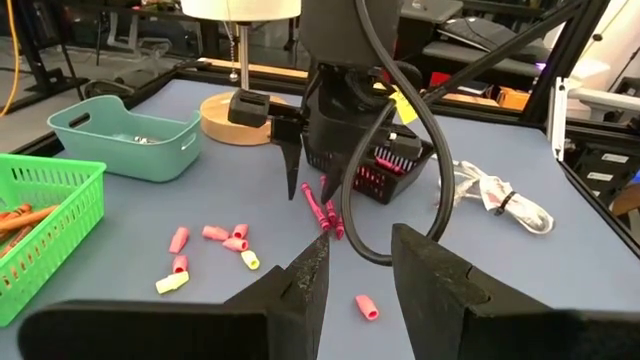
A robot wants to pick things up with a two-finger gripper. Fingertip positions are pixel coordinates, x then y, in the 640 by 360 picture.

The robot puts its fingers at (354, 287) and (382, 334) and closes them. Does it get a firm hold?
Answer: No

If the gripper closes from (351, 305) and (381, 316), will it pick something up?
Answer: No

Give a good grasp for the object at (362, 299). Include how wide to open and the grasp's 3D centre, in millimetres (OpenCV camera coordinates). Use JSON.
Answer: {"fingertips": [[346, 311], [382, 304]], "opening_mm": 33, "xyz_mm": [36, 106, 274]}

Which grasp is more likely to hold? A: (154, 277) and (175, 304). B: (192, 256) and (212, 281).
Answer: A

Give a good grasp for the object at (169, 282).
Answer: [[155, 319], [197, 243]]

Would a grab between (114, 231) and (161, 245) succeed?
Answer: No

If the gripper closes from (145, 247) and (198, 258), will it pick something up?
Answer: No

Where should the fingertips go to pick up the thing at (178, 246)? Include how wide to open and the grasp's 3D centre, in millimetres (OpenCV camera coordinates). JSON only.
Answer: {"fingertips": [[151, 235], [208, 248]], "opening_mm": 59, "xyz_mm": [-138, 57, 312]}

